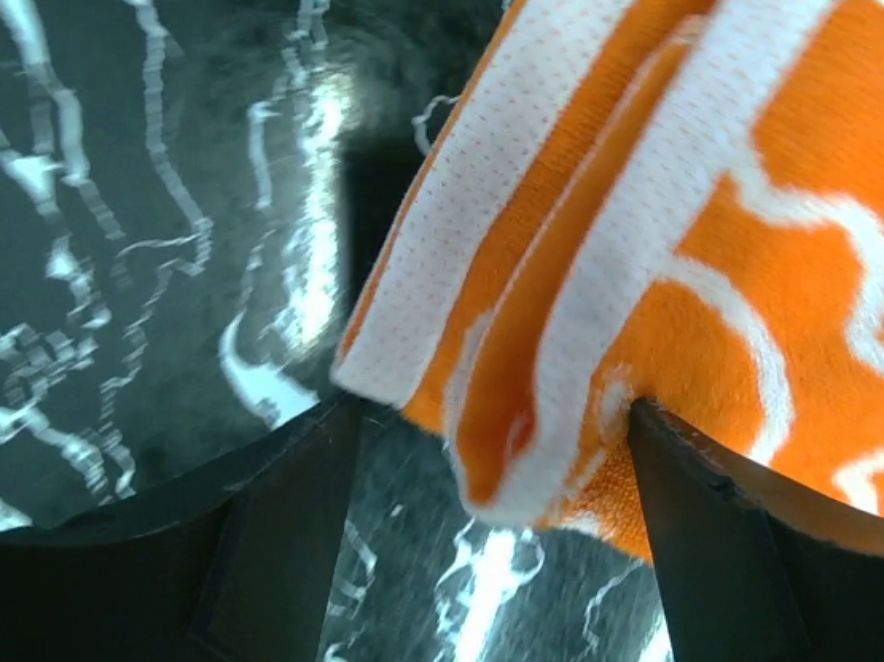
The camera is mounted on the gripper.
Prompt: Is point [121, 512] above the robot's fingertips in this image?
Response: No

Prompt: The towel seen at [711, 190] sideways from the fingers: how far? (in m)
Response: Right 0.043 m

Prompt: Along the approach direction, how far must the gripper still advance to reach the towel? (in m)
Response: 0.019 m

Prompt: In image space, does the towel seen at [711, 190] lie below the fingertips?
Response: No

